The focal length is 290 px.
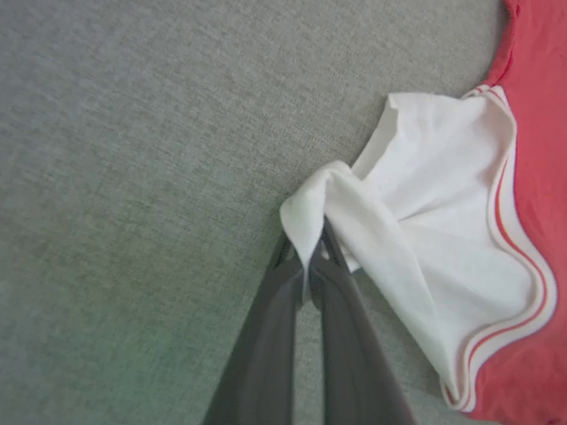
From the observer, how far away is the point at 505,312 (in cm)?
13.6

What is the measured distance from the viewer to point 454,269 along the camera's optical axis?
0.415ft

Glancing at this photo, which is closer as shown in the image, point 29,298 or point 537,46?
point 29,298

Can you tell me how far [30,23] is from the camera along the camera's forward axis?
3.39 inches

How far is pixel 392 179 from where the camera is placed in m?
0.12

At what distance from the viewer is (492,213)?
0.452 feet

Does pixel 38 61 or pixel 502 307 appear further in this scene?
pixel 502 307

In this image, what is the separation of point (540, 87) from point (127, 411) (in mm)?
262

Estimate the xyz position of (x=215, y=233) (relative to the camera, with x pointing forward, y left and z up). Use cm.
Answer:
(10.0, 2.3, -0.7)

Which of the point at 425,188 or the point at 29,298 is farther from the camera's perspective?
the point at 425,188

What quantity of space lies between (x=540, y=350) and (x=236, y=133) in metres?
0.20

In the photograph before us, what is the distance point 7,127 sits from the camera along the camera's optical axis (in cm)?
8.4

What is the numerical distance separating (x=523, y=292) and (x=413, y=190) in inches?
3.16

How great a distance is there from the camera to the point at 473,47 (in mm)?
148

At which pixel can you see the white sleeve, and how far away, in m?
(442, 194), 0.130 m

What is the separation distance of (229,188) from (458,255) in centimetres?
10.5

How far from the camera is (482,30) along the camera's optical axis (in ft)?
0.50

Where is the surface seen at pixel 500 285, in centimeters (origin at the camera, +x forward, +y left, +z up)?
(13.3, -10.3, -3.5)
